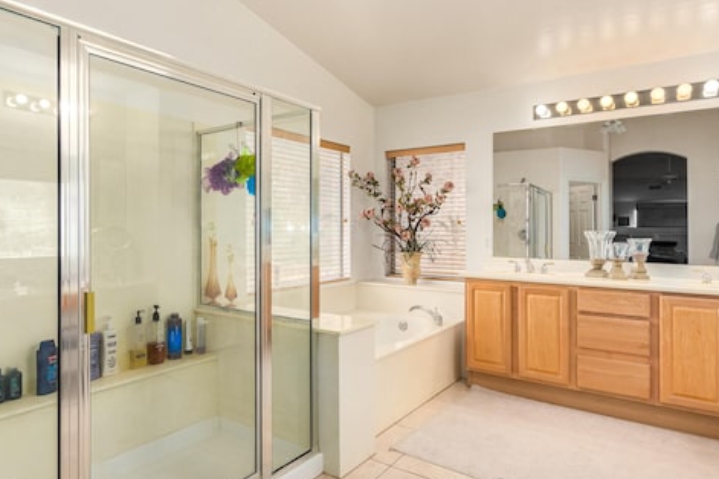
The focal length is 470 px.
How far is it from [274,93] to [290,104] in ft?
0.48

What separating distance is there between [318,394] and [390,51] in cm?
254

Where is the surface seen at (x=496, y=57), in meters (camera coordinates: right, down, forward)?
(1.02, -1.36, 3.49)

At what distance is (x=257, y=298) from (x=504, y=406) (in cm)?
210

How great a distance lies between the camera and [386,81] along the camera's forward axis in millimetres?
4081

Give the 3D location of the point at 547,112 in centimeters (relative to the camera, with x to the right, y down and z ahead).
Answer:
(150, -102, 375)

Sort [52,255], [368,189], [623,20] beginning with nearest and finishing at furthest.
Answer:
1. [52,255]
2. [623,20]
3. [368,189]

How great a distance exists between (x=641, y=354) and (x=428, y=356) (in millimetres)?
1395

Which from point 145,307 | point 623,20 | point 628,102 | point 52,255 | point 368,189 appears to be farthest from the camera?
point 368,189

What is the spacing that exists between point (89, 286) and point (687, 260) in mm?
3625

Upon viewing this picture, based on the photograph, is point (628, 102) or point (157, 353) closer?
point (157, 353)

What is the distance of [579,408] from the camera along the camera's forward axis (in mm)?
3369

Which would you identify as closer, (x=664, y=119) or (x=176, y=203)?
(x=176, y=203)

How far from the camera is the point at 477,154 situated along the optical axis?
4102 mm

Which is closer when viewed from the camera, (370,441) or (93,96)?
(93,96)

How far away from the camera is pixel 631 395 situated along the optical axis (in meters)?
3.10

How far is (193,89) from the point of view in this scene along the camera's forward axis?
2125 mm

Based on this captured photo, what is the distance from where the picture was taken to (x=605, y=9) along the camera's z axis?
281 cm

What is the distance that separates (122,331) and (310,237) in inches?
40.2

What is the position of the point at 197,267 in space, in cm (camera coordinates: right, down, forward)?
(-84, 15, 246)

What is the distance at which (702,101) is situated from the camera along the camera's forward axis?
10.4 feet

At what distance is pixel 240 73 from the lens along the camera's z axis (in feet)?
10.4

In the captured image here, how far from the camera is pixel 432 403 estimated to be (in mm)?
3493
